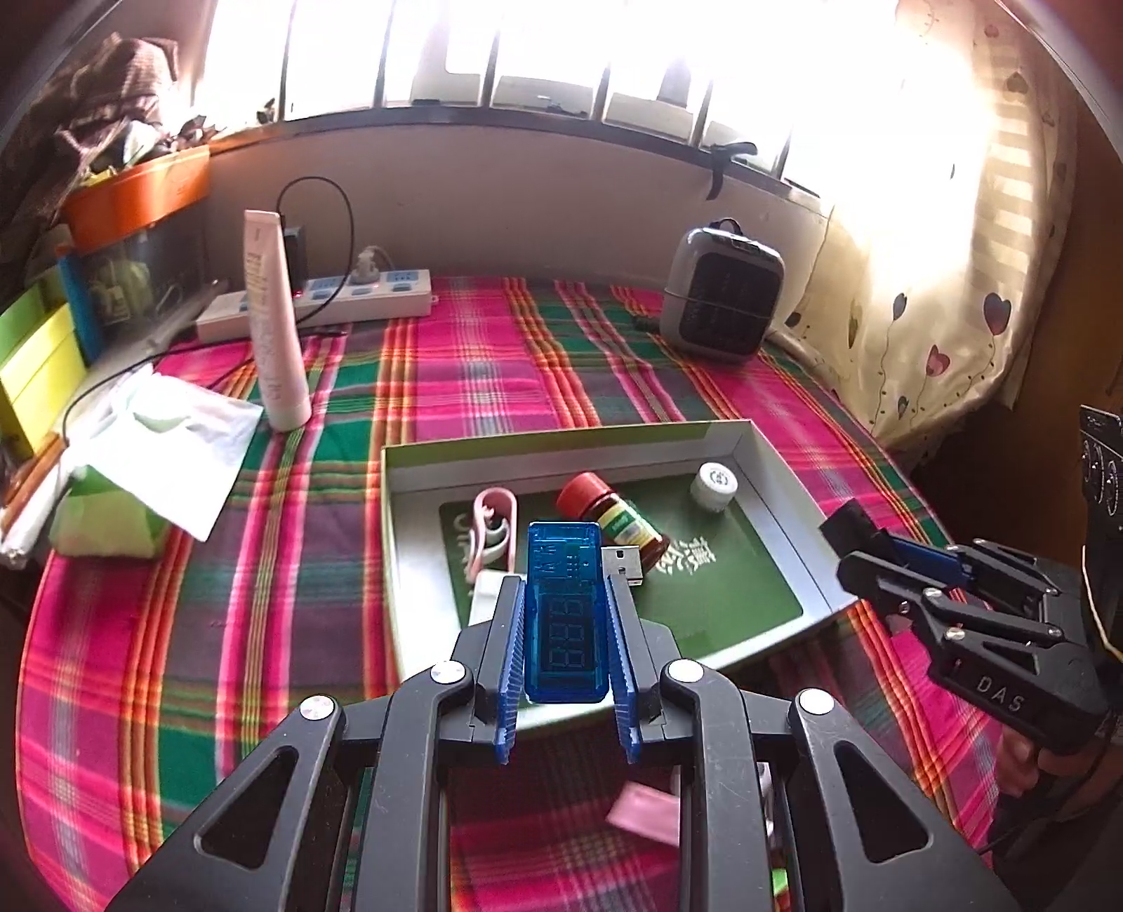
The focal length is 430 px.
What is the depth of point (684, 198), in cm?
47.7
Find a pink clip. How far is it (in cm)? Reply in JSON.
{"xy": [497, 501], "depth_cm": 22.0}
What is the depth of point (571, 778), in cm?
14.4
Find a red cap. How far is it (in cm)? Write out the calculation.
Position in the image: (587, 489)
Edge pixels: (560, 514), (599, 477)
Apparent span = √((599 - 560)² + (514 - 477)²) = 54 px
Real span ≈ 2.8 cm
Depth = focal length × real span / apparent span = 430 × 2.8 / 54 = 22.3 cm
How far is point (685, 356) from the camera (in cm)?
42.2
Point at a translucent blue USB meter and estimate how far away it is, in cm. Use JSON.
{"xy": [567, 612], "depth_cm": 11.3}
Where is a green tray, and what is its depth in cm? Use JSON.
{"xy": [719, 590], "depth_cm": 22.0}
